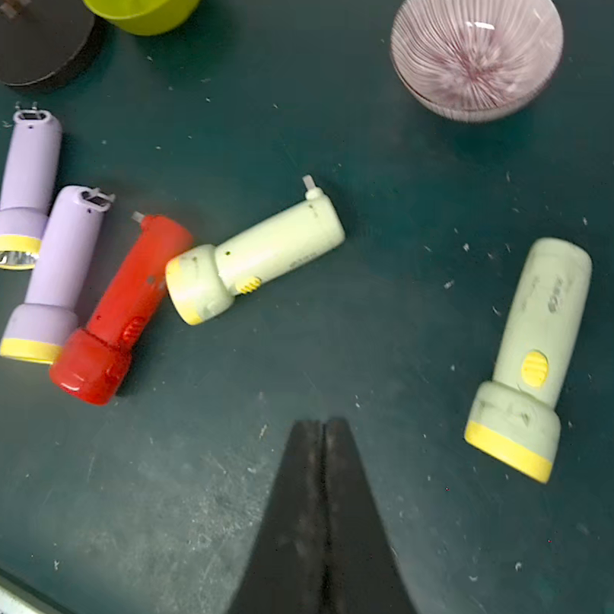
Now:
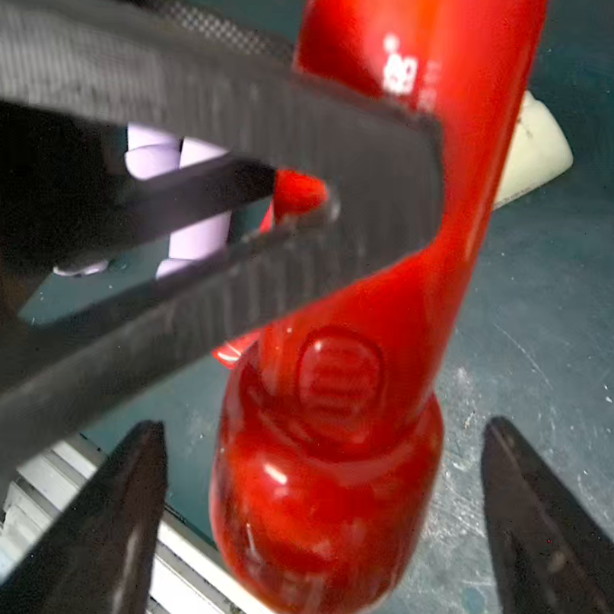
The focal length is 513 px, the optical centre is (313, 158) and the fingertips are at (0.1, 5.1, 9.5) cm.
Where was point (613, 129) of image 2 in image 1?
[373, 221]
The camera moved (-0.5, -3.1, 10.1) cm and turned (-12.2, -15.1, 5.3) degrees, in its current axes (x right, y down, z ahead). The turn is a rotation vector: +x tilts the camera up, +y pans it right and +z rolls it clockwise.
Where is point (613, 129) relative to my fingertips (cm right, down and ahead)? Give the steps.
Match in image 1: (373, 221)
Lens distortion: small
Corrected for the turn = (373, 221) rotated by (12.2, 15.1, -5.3) degrees = (519, 99)
Parallax in x = 519 - 613 = -94 px
Pixels from centre = 519 - 313 = 206 px
Depth = (focal length * move right - pixels from centre * move ahead) / parallax = (513 * (-0.5) - 206 * 10.1) / (-94) = (-256.5 - 2080.6) / (-94) = -2337.1 / (-94) = 24.9 cm
Right of the camera = (x - centre x) * depth / focal length = (613 - 313) * 24.9 / 513 = 14.6 cm
Down from the camera = (y - centre y) * depth / focal length = (129 - 158) * 24.9 / 513 = -1.4 cm
From the fingertips = (right, down, depth) - fingertips = (14.6, -1.4, 24.9) - (0.1, 5.1, 9.5) = (14.5, -6.5, 15.4) cm
Would closing now pinch that exact spot? no
